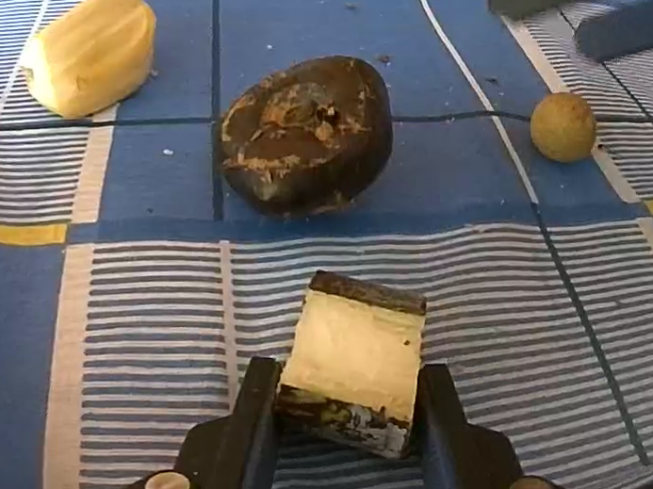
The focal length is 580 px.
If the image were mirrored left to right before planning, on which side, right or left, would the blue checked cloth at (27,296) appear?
Right
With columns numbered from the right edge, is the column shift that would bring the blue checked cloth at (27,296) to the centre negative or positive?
Negative
